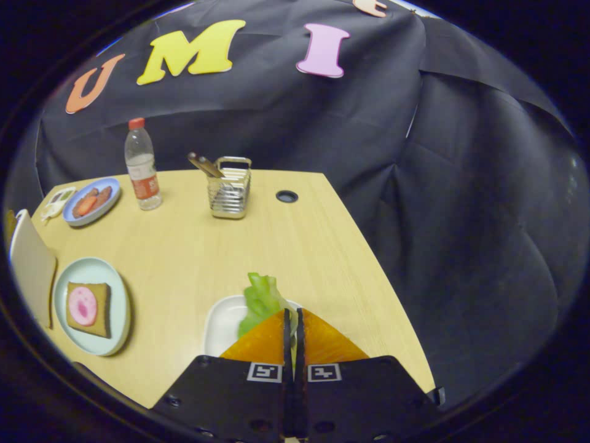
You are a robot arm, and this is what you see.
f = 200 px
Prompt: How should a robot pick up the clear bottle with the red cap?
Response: Grip it gently around its middle and keep it upright so the thin plastic doesn't get crushed.

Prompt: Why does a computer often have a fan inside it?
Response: A fan moves hot air away from parts such as the processor so they don't overheat.

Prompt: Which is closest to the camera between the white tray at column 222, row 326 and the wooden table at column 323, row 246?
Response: the white tray

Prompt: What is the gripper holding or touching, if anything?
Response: The gripper's fingertips are at a green leaf that looks like lettuce, and they seem to be holding or touching it.

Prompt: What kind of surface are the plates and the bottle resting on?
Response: A light wood-coloured table

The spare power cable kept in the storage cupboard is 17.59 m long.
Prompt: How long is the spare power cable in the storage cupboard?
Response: 17.59 m

